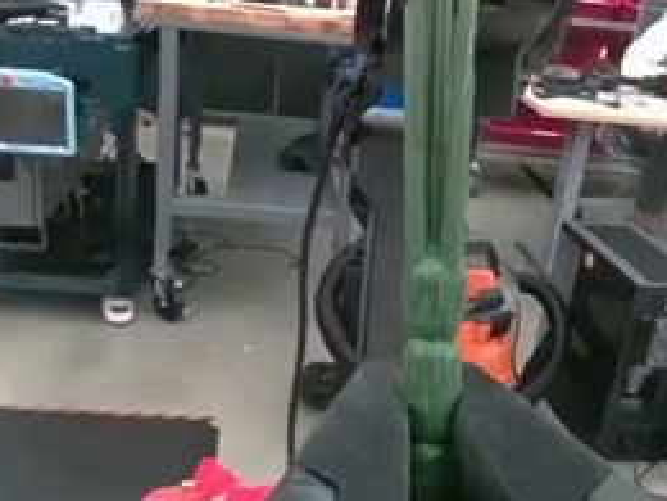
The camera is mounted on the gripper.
Q: Please determine whether the spot at (532, 245) is closer to the camera than the spot at (39, 260). Yes or no?
A: No.
Q: The spot at (88, 73) — depth? I need it in meters. A rough figure will do.
A: Its depth is about 2.3m.
Q: which one is more distant the spot at (29, 492) or the spot at (491, 420)
A: That's the spot at (29, 492).
Q: Taking depth into account, what's the distance between the spot at (39, 155) and the spot at (409, 450)? I need it in meters. A rough figure will do.
A: About 2.4m, straight-line.
Q: Which sits further from the lens, the spot at (409, 450) or the spot at (39, 155)?
A: It's the spot at (39, 155).
Q: I want to know how far the spot at (39, 260) is from the spot at (532, 245). I need it in meters. A rough figure will do.
A: About 2.0m apart.
Q: Determine the distance from the spot at (491, 420) to the spot at (88, 73). I need it in meters. A rough figure will do.
A: It comes to 2.4m.
